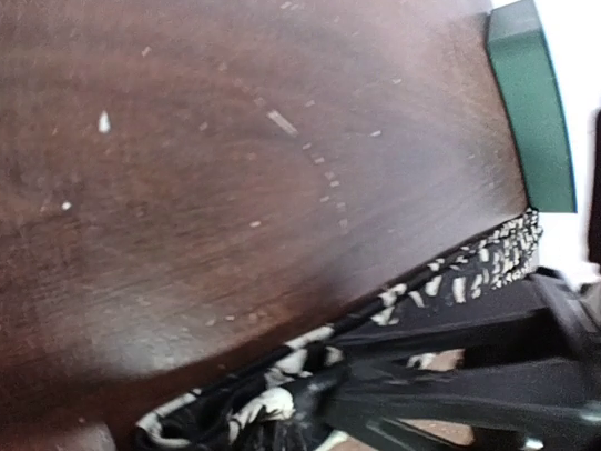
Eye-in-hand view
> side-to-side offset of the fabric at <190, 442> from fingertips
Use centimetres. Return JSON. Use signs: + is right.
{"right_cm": -1.9}
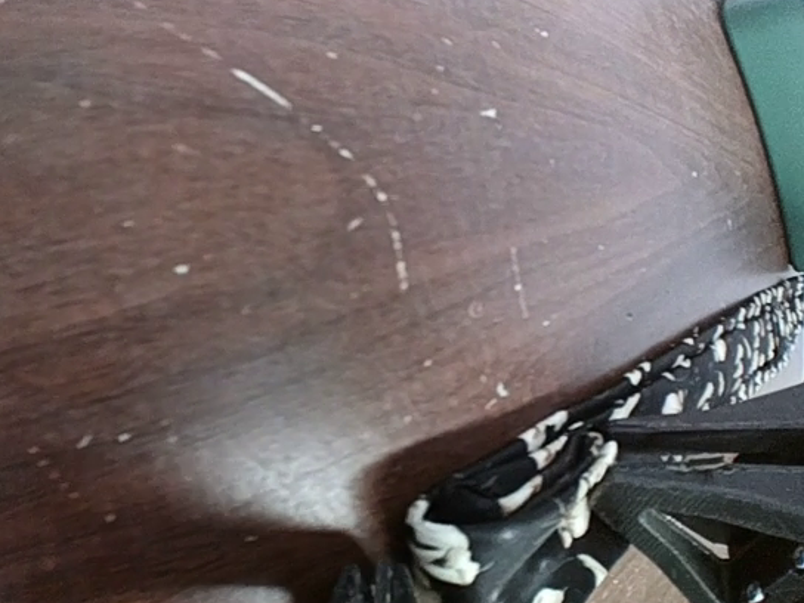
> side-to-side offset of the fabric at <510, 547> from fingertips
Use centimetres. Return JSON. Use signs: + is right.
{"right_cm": 2.7}
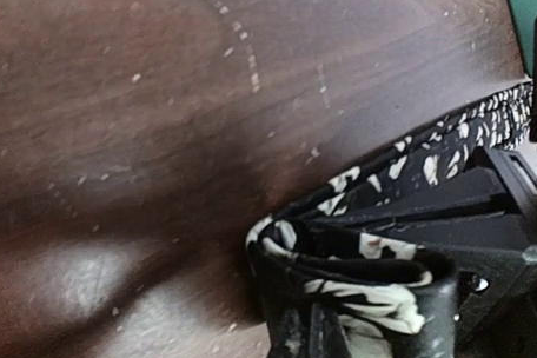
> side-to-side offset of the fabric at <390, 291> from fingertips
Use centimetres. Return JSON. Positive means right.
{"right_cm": 1.8}
